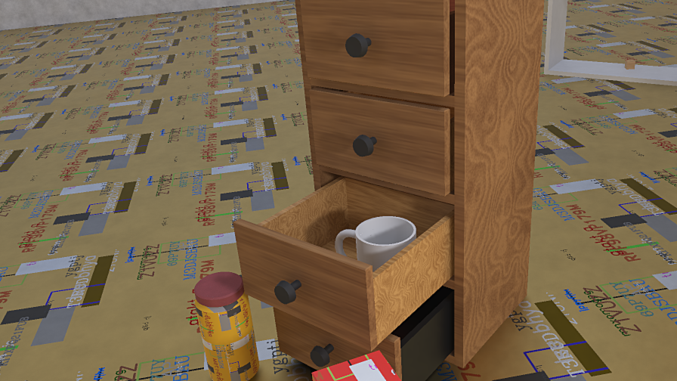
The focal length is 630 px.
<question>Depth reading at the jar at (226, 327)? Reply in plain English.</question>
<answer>Maybe 82.1 cm.</answer>
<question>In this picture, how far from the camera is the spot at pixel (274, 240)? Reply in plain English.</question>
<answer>Its depth is about 73.7 cm.</answer>
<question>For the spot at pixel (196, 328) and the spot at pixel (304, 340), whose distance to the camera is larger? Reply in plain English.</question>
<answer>The spot at pixel (196, 328) is deeper.</answer>
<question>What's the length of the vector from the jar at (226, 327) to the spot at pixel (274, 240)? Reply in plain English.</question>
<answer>Looks like 16.4 cm.</answer>
